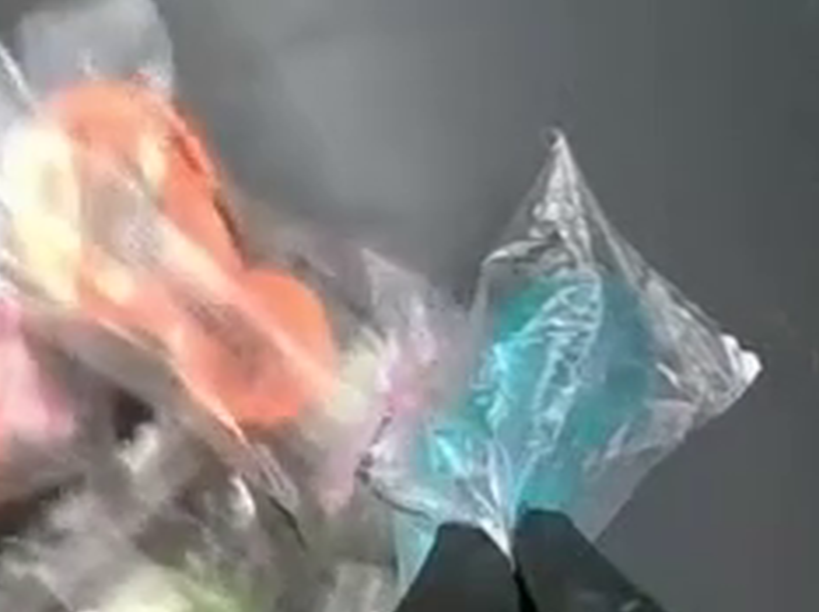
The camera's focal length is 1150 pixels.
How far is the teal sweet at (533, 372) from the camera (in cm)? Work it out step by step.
Physical size: about 4.5 cm
Opposite edges: (392, 506), (646, 266)
Size in pixels = sqrt((646 - 392)^2 + (506 - 266)^2) = 349 px
Depth = focal length * physical size / size in pixels = 1150 * 4.5 / 349 = 14.8 cm
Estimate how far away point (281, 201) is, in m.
0.141
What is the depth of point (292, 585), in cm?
13.6
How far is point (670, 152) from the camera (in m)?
0.147
